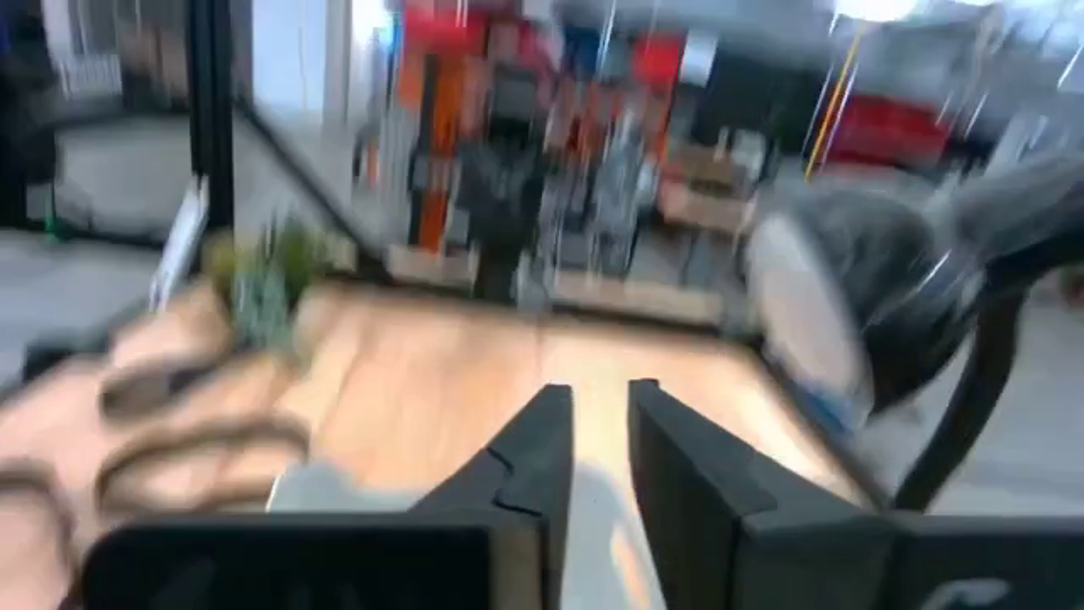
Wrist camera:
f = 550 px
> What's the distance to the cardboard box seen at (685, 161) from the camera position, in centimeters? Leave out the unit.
366.2
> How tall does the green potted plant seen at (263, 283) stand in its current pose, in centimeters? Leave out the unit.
10.0
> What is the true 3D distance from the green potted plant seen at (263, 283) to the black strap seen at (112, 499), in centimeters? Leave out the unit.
24.9
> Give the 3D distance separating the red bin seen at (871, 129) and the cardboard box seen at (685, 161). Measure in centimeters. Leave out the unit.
122.6
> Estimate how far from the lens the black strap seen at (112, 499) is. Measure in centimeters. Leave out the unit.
35.3
